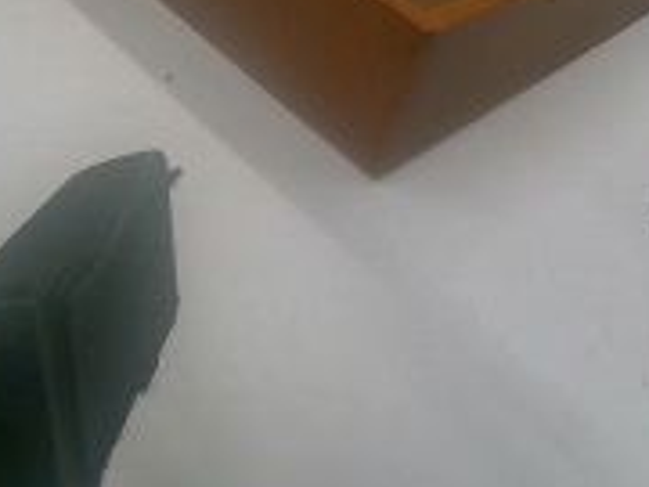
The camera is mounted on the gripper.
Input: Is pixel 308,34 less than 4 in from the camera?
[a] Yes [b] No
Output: b
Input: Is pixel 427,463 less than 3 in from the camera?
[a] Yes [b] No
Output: b
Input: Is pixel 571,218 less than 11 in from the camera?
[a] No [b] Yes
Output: b
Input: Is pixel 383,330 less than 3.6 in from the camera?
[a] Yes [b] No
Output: b
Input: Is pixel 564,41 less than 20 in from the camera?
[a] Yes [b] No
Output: a
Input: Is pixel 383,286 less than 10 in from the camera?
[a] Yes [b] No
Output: a
